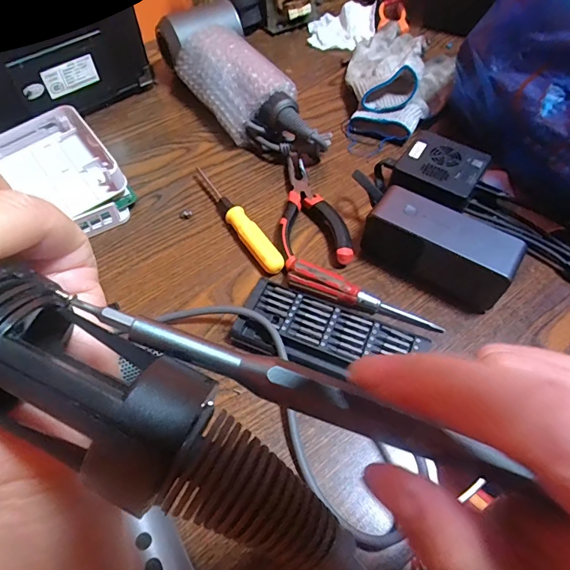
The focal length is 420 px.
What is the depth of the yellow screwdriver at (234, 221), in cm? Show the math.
Opposite edges: (196, 168), (281, 271)
Actual size across the line of sight: about 13.5 cm
Size in the image = sqrt((281 - 196)^2 + (271 - 168)^2) = 134 px
Distance = focal length * actual size / size in the image = 420 * 13.5 / 134 = 42.3 cm
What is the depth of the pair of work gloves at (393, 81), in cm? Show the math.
Opposite edges: (395, 22), (395, 141)
Actual size across the line of sight: about 15.5 cm
Size in the image = 141 - 22 = 119 px
Distance = focal length * actual size / size in the image = 420 * 15.5 / 119 = 54.7 cm
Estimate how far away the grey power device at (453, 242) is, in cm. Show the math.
Opposite edges: (367, 214), (511, 283)
Actual size across the line of sight: about 14.8 cm
Size in the image = sqrt((511 - 367)^2 + (283 - 214)^2) = 160 px
Distance = focal length * actual size / size in the image = 420 * 14.8 / 160 = 38.9 cm
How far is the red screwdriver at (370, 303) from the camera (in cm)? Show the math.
Opposite edges: (286, 269), (444, 329)
Actual size across the line of sight: about 14.8 cm
Size in the image = sqrt((444 - 286)^2 + (329 - 269)^2) = 169 px
Distance = focal length * actual size / size in the image = 420 * 14.8 / 169 = 36.8 cm
